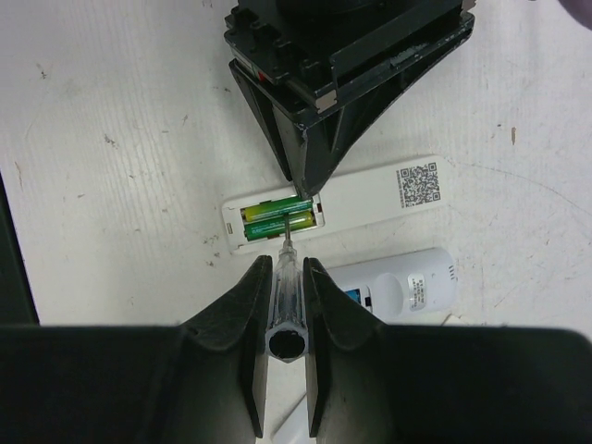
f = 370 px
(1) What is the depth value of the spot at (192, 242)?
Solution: ~0.242 m.
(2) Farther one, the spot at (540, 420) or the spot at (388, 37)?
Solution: The spot at (388, 37).
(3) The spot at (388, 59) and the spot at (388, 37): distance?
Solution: ~0.014 m.
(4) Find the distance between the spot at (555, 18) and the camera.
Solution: ~0.258 m.
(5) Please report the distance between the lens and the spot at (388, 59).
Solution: ~0.154 m.
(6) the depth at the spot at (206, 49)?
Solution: ~0.226 m.
